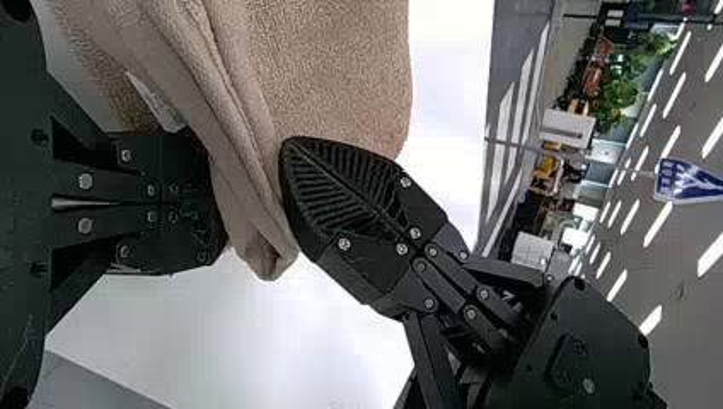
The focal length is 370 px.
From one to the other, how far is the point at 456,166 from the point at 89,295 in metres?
0.53

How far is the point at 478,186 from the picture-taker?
30.94 inches

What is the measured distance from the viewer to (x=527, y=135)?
6.56m

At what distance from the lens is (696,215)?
5301mm

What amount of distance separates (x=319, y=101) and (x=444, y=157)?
343 mm

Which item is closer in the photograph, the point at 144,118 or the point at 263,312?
the point at 144,118

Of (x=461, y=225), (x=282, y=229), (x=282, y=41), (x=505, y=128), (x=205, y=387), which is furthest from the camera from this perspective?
(x=505, y=128)

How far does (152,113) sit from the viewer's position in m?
0.17

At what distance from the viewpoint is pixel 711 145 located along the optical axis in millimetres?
5709

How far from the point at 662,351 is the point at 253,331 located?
6.62m

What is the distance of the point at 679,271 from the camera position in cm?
521.5

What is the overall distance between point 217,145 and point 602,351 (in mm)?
178

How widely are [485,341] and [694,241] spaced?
6.79 meters

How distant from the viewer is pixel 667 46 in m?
9.87

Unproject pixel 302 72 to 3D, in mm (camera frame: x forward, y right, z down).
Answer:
(220, -35, -78)

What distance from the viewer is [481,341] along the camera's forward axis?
150 millimetres

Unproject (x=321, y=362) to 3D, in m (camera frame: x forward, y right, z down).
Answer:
(0.394, -0.043, 0.171)

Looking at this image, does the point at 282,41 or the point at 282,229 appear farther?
the point at 282,41

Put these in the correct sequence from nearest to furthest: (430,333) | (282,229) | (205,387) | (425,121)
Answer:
(430,333) → (282,229) → (205,387) → (425,121)

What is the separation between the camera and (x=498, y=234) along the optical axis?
23.984 feet

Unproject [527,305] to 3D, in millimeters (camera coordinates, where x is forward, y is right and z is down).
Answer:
(164, 74, 46)

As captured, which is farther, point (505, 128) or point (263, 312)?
point (505, 128)

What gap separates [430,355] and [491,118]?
4376 mm
